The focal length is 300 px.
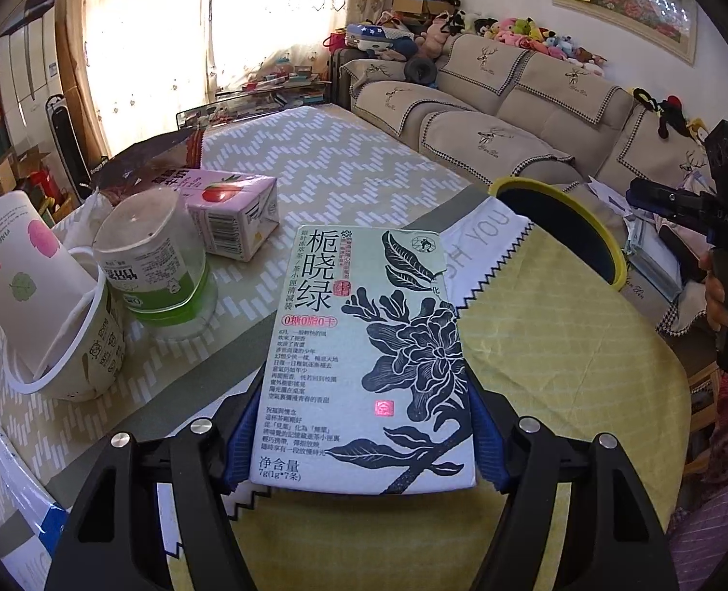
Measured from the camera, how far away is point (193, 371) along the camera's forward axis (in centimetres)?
12.8

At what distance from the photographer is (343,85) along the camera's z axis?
185.7cm

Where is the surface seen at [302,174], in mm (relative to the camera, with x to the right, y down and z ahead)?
(-54, -107, 243)

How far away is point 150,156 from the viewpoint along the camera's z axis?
16.0 centimetres

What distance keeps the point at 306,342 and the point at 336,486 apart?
49 millimetres

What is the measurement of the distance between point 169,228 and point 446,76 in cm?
223.9

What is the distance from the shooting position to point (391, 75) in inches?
63.75

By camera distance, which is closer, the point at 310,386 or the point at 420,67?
the point at 310,386

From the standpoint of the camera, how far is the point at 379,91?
1.52 m

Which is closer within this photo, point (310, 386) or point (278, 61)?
point (310, 386)

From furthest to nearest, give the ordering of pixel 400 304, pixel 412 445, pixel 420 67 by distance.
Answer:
pixel 420 67 → pixel 400 304 → pixel 412 445

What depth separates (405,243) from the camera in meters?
0.13

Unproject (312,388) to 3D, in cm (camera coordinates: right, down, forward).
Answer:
(-1.6, 3.0, 9.0)

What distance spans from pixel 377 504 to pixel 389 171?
25.7 cm

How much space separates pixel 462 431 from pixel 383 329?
0.146 feet

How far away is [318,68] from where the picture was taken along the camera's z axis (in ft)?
6.56

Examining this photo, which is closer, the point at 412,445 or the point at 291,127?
the point at 412,445

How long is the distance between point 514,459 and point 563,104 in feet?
5.73

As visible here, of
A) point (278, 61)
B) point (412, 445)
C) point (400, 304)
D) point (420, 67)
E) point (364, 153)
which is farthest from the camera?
point (278, 61)

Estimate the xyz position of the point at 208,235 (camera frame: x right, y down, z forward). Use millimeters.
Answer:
(-95, -36, 161)

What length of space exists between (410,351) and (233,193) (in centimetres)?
13.8

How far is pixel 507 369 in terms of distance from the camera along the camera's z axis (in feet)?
0.47

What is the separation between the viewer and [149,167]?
0.17 metres
